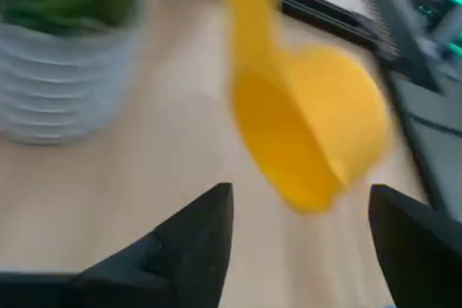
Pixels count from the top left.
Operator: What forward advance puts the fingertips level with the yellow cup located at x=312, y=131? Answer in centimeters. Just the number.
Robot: 5.6
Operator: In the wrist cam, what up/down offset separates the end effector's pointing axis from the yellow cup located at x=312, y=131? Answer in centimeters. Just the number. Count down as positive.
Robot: -0.4
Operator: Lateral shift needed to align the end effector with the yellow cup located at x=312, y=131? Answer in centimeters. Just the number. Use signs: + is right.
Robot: 0.8
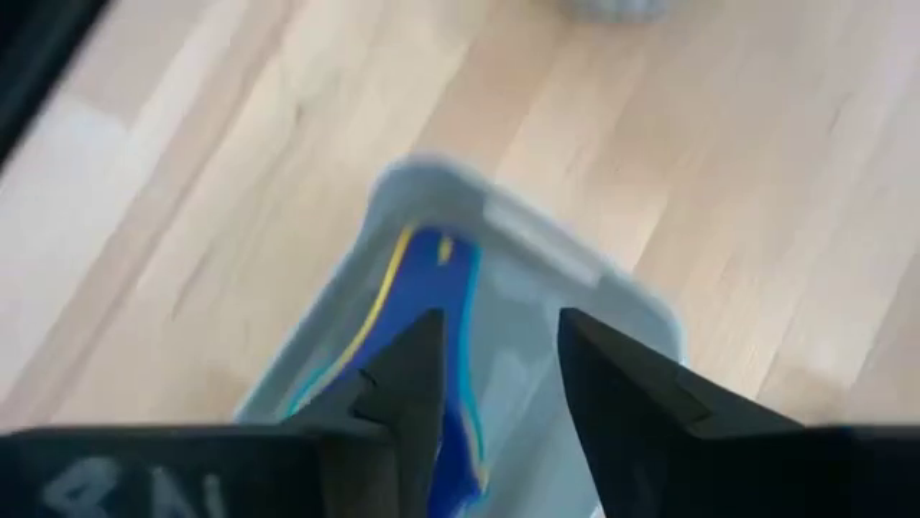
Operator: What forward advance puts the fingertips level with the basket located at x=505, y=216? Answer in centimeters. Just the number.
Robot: 8.7
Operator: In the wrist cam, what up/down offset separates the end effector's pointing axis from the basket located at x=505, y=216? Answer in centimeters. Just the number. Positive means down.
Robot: -0.6
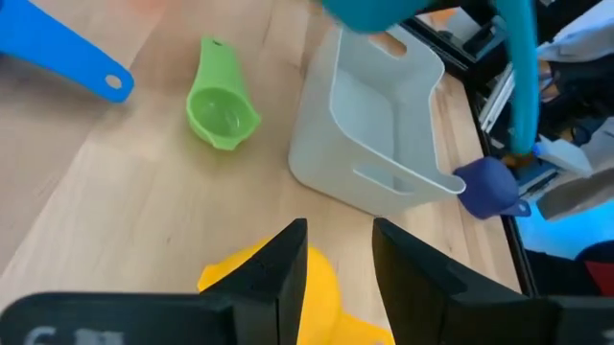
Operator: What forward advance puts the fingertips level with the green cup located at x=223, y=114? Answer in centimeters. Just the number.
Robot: 16.2
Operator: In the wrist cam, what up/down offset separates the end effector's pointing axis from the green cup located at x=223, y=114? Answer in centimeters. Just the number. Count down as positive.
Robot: -1.5
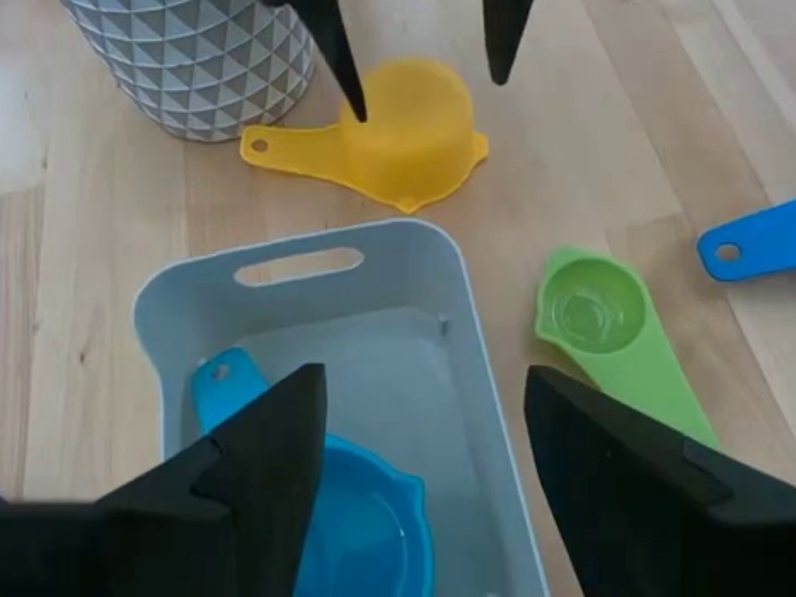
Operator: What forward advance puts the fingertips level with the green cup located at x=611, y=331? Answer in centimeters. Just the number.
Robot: 15.2
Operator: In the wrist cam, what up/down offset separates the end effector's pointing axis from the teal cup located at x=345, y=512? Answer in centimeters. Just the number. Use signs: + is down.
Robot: 12.9
